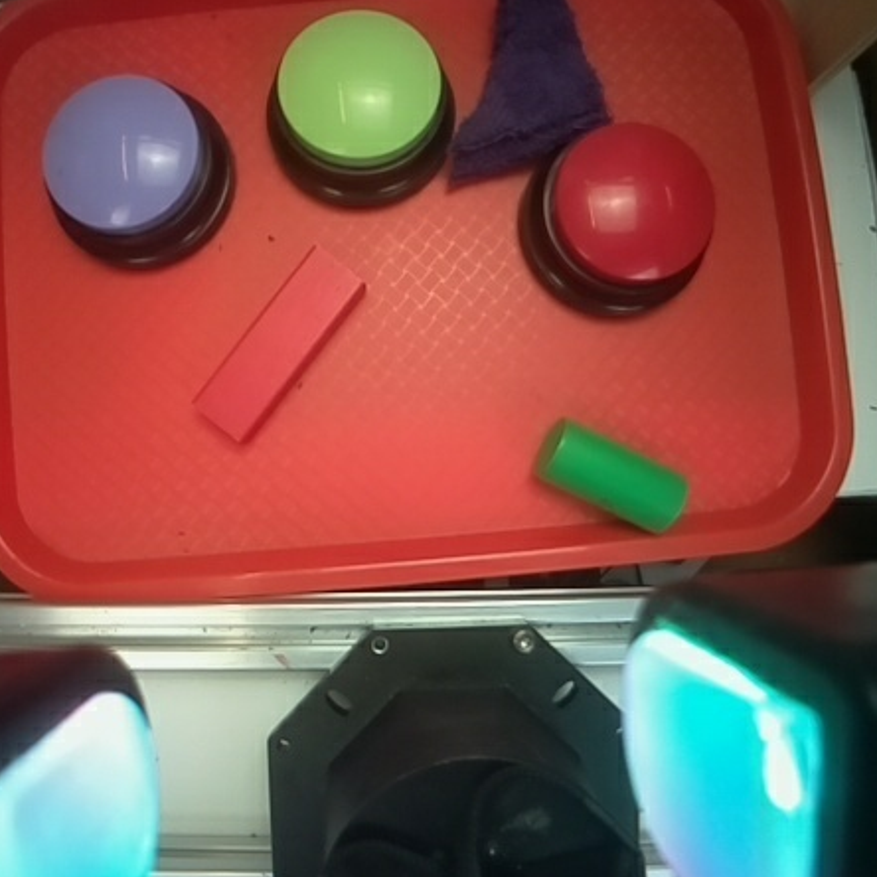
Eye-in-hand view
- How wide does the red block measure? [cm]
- 2.9 cm
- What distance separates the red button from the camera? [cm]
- 26.3 cm
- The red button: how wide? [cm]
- 7.1 cm
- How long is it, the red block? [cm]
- 9.1 cm
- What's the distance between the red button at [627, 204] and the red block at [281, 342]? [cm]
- 15.6 cm
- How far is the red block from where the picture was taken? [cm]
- 28.6 cm
